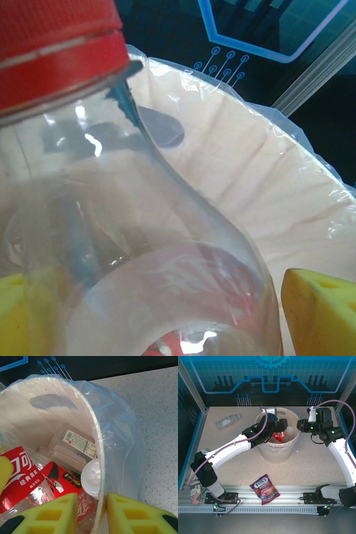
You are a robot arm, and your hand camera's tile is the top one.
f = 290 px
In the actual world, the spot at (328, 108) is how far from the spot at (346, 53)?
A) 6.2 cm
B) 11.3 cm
B) 11.3 cm
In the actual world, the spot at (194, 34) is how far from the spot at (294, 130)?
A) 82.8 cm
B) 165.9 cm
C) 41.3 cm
C) 41.3 cm
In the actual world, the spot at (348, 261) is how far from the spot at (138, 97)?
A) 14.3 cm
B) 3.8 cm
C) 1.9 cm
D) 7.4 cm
A) 14.3 cm
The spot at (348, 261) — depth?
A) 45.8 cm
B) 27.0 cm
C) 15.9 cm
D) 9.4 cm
C) 15.9 cm
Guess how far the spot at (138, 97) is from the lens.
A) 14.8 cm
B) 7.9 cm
A) 14.8 cm
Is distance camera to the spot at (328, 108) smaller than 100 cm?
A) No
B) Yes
B) Yes
